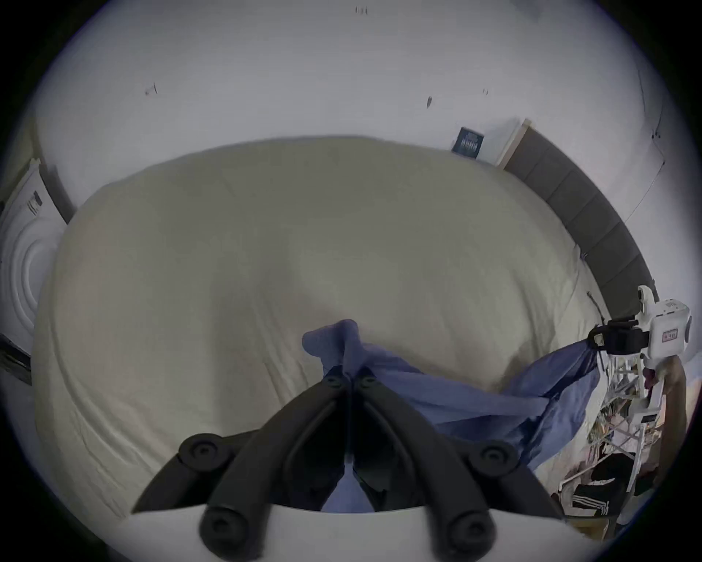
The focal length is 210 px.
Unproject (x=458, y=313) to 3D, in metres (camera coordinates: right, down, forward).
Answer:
(0.167, 0.050, 0.293)

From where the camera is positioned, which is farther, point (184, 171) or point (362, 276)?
point (184, 171)

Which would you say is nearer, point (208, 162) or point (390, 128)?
point (208, 162)

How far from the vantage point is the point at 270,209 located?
342 millimetres

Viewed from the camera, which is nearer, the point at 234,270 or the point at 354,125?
the point at 234,270

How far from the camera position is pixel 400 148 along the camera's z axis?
0.628 metres

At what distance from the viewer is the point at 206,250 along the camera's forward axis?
0.274 m

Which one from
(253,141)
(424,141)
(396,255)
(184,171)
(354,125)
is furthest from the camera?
(424,141)

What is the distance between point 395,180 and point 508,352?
0.448 meters

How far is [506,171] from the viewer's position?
81.6 centimetres

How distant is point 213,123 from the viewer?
1.452 ft

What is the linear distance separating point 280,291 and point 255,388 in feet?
0.412

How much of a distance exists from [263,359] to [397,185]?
0.453 meters

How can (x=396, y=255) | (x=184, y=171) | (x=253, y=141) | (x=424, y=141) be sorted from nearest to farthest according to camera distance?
1. (x=396, y=255)
2. (x=184, y=171)
3. (x=253, y=141)
4. (x=424, y=141)

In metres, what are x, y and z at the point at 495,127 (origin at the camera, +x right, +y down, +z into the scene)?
(0.722, -0.773, 0.673)

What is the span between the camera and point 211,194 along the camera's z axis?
0.347m

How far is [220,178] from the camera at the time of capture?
15.09 inches

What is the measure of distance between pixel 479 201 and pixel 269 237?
1.878 ft

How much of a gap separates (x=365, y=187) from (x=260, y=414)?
445 millimetres

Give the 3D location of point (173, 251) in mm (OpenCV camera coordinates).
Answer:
(-297, -50, 261)

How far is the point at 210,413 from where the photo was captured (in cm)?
16.7

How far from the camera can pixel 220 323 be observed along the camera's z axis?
0.223 meters

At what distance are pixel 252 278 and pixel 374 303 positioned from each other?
6.71 inches
